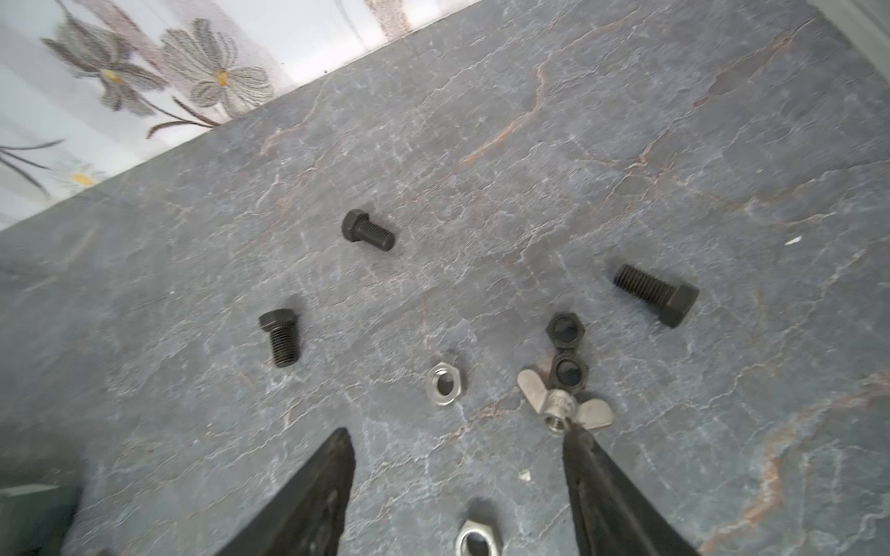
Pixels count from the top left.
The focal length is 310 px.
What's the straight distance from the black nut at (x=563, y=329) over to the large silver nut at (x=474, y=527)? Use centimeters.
11.6 cm
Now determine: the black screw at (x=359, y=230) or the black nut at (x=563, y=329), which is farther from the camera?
The black screw
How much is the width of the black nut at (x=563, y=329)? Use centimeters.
2.2 cm
